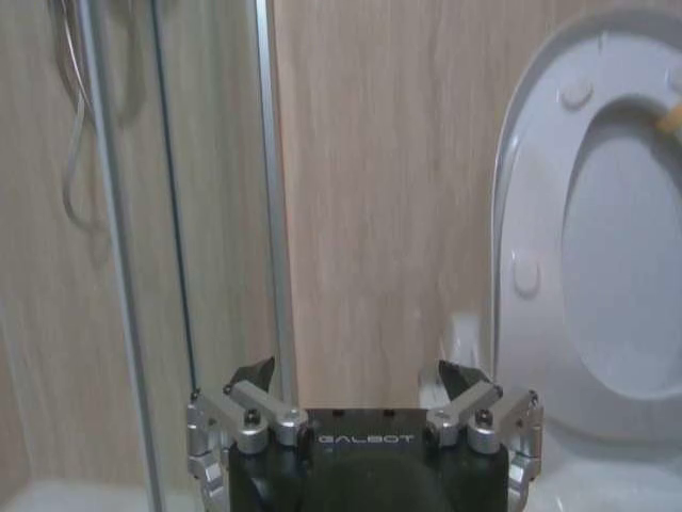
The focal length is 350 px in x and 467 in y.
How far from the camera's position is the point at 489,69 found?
744 mm

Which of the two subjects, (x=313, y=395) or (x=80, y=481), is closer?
(x=313, y=395)

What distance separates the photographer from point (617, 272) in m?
0.502

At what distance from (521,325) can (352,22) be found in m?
0.608

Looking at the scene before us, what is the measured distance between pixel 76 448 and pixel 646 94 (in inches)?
55.49

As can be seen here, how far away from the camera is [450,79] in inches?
29.86

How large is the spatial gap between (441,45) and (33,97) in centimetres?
103.5

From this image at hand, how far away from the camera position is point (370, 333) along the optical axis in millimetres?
829

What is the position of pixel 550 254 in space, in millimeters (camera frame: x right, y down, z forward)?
(282, -9, 461)

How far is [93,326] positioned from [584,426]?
43.73 inches

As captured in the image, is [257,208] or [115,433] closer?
[257,208]

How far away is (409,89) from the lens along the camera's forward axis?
773mm

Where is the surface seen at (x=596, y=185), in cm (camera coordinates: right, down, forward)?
(38.0, -8.7, 50.7)

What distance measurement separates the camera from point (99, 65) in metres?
0.371

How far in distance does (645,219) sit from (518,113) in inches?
8.62

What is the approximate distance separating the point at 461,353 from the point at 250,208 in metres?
0.476

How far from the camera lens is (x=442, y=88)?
30.04 inches

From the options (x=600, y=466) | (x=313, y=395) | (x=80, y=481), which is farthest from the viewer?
(x=80, y=481)

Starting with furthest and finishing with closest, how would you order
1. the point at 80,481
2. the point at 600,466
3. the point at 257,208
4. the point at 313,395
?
the point at 80,481 > the point at 313,395 > the point at 257,208 > the point at 600,466

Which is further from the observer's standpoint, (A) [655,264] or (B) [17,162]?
(B) [17,162]

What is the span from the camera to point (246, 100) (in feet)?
2.322

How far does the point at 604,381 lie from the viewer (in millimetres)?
453

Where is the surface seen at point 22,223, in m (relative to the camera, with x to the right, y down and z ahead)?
(-0.874, -0.081, 0.938)
